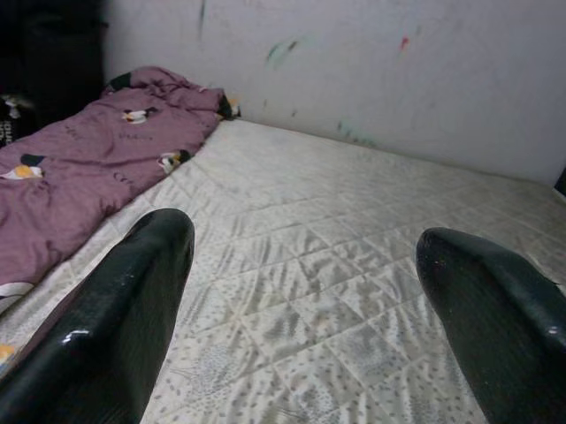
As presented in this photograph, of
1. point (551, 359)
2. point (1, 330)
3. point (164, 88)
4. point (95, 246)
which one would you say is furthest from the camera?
point (164, 88)

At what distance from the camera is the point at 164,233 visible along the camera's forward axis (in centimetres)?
8.4

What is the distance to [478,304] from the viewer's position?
73 millimetres

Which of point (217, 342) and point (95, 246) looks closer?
point (217, 342)

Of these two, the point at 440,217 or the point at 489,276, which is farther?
the point at 440,217

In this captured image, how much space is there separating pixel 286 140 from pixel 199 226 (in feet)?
2.06

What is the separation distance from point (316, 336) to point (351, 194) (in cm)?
52.1

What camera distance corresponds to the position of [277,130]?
1.36 meters

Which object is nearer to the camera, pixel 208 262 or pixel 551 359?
pixel 551 359

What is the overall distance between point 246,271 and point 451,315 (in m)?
0.60

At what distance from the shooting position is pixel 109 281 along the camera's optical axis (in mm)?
64

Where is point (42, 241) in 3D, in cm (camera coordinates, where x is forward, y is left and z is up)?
(60.6, 41.3, -4.9)

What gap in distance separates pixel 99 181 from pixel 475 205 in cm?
103.4

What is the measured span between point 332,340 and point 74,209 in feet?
1.79

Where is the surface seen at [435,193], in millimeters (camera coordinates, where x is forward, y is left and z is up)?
(1110, -468, 62)

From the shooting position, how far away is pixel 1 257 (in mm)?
567

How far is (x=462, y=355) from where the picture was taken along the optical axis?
80 millimetres

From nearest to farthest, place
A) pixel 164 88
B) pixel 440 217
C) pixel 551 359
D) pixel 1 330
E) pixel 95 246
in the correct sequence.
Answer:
pixel 551 359, pixel 1 330, pixel 95 246, pixel 440 217, pixel 164 88

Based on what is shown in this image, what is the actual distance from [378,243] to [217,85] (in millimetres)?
916

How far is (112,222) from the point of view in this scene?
0.73 meters

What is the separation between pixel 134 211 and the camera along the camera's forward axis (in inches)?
30.48

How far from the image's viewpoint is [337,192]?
3.288ft

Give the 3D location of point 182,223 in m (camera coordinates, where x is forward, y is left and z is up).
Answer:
(0.094, 0.027, -0.003)
